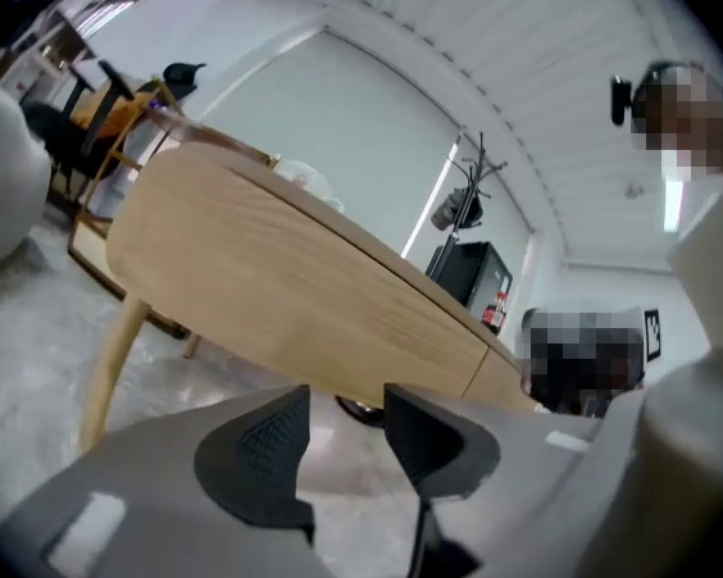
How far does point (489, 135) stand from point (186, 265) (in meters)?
2.730

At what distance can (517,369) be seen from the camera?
271 mm

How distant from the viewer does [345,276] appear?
148 mm

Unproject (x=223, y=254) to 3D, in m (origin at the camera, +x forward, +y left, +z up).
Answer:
(0.118, 0.097, 0.025)

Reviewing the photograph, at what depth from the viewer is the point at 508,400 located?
289 mm

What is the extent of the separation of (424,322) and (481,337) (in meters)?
0.099

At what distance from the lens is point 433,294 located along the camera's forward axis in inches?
7.04

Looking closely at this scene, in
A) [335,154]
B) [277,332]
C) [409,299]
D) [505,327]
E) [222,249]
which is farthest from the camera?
[505,327]

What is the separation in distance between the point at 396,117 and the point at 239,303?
197.9 centimetres

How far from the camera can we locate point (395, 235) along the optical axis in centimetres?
142.7

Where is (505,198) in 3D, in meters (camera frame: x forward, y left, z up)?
(2.006, -1.817, 1.146)

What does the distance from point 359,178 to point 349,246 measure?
1362 mm

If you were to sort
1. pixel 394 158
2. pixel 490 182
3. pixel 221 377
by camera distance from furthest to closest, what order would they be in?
pixel 490 182 → pixel 394 158 → pixel 221 377

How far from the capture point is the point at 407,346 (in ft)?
0.579

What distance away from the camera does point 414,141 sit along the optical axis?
143.3cm

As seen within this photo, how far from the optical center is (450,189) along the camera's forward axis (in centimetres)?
162.1

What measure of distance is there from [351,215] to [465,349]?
123.3 cm

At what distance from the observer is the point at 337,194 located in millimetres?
1231

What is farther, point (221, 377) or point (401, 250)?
point (401, 250)

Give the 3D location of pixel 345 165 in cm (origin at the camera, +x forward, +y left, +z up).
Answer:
(123.2, 10.6, 87.0)

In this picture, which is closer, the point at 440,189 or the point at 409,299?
the point at 409,299

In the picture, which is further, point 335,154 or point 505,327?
point 505,327

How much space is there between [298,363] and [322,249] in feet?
0.306
